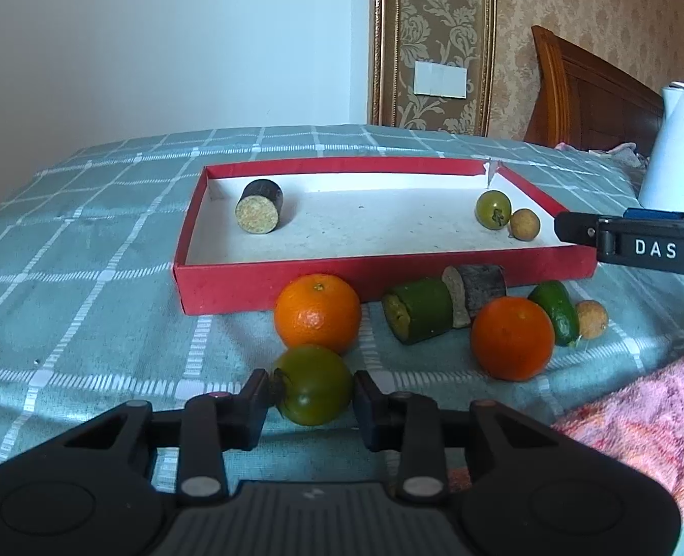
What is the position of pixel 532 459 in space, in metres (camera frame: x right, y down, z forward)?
(0.040, 0.036, 0.064)

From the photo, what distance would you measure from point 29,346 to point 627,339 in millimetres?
388

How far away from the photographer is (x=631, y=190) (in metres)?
0.545

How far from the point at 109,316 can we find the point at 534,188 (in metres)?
0.384

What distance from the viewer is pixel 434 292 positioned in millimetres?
192

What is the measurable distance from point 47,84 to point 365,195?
0.822 meters

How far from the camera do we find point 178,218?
1.029ft

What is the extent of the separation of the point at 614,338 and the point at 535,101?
47.51 inches

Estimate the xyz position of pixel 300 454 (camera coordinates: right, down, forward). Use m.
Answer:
(-0.016, 0.071, 0.140)

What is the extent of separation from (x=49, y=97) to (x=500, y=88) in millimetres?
1265

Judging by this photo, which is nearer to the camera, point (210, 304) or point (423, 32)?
point (210, 304)

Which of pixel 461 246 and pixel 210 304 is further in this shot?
pixel 461 246

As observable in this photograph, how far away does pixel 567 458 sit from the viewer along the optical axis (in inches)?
2.43

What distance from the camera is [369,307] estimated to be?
0.737ft

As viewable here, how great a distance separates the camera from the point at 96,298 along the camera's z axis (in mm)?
214

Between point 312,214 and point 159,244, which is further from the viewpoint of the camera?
point 312,214

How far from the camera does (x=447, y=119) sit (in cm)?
95.5

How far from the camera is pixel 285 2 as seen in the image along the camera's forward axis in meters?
0.720

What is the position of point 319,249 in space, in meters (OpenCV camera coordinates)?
(-0.016, -0.021, 0.273)

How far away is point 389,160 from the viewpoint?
37.6 centimetres

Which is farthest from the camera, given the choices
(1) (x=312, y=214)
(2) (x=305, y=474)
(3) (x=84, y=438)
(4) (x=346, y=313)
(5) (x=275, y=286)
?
(1) (x=312, y=214)

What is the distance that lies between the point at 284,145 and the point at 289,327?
43.0 cm

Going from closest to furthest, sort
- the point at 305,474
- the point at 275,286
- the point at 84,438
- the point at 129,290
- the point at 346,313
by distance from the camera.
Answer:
1. the point at 84,438
2. the point at 305,474
3. the point at 346,313
4. the point at 275,286
5. the point at 129,290
